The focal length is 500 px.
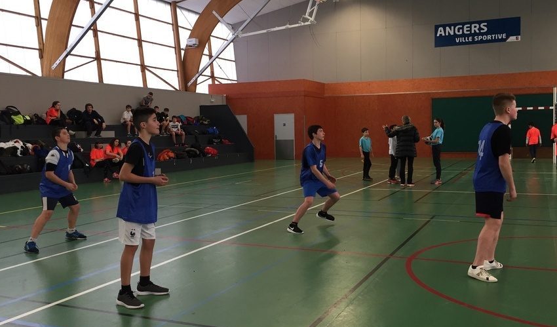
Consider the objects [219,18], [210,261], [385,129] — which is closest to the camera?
[210,261]

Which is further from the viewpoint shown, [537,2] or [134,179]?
[537,2]

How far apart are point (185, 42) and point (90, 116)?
1193cm

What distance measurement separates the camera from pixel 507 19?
73.8 ft

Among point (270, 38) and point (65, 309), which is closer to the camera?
point (65, 309)

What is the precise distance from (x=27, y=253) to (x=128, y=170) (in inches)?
127

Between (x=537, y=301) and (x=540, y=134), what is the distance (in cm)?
2226

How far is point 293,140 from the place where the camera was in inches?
1084

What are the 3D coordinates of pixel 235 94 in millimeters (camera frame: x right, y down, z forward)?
(-2484, -4020, 28927)

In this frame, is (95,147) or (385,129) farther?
(95,147)

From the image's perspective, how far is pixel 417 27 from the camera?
1088 inches

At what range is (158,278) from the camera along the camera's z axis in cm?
545

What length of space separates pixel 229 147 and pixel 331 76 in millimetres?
8289

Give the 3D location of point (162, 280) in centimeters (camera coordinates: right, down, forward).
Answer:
(-124, 126, 538)

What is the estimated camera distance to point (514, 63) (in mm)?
25722

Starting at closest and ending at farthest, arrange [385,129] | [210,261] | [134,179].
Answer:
[134,179]
[210,261]
[385,129]

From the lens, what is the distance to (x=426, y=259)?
233 inches

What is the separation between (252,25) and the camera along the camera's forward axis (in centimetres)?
3174

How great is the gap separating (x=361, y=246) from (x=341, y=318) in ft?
8.75

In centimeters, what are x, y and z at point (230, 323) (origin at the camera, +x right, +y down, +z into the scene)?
(-39, 131, 410)

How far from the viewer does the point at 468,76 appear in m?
26.4

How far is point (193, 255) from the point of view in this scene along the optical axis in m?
6.45

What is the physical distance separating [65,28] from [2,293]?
18.2 m
